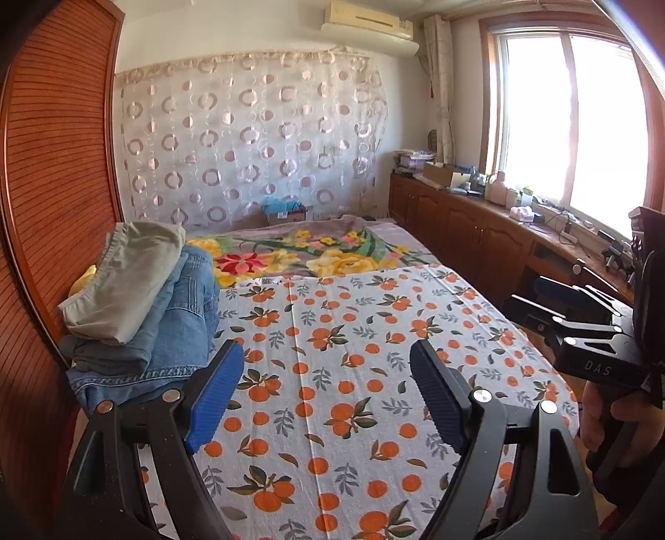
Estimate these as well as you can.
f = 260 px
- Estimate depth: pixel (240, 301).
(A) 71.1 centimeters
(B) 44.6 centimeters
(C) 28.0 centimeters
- (B) 44.6 centimeters
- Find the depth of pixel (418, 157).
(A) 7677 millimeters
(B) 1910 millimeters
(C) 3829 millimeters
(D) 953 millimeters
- (B) 1910 millimeters
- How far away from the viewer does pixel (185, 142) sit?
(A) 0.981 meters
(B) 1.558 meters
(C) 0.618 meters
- (B) 1.558 meters
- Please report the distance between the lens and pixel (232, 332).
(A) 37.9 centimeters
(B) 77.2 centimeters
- (A) 37.9 centimeters
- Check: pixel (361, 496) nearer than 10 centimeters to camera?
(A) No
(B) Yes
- (A) No
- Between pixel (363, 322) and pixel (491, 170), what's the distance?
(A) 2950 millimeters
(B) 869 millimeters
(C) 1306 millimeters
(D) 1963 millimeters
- (D) 1963 millimeters
